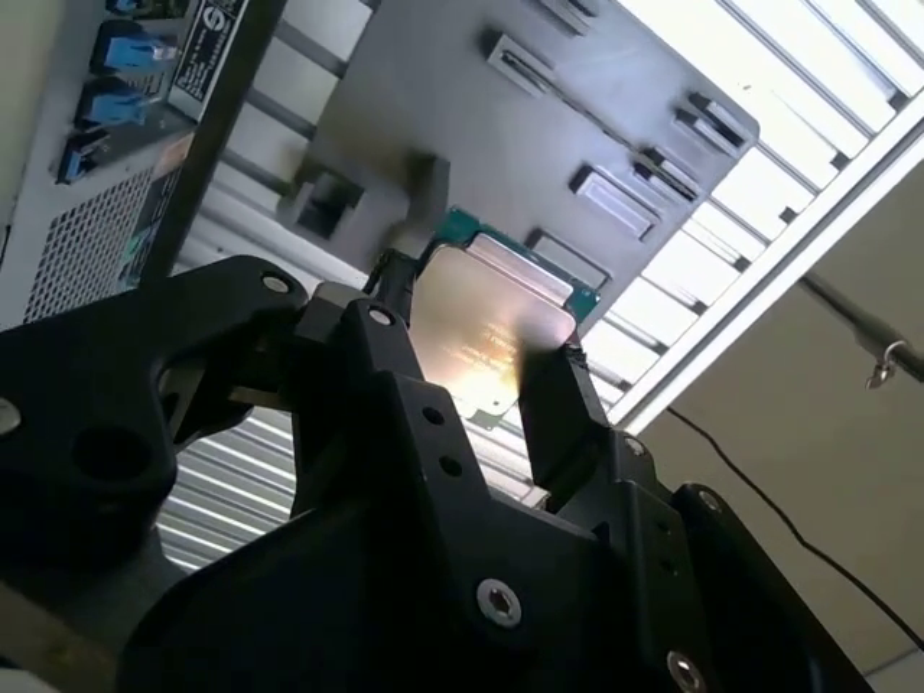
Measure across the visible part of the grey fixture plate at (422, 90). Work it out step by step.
Actual size ≈ 23.4 cm
Opposite edges: (328, 102), (717, 183)
Apparent size = sqrt((717 - 328)^2 + (183 - 102)^2) = 397 px
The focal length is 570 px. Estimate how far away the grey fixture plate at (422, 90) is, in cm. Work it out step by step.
Depth = focal length * actual size / apparent size = 570 * 23.4 / 397 = 33.6 cm
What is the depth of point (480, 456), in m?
0.47
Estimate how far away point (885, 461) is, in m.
1.56
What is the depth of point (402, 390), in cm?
8.7
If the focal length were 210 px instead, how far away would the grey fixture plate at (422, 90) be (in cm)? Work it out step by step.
Depth = focal length * actual size / apparent size = 210 * 23.4 / 397 = 12.4 cm
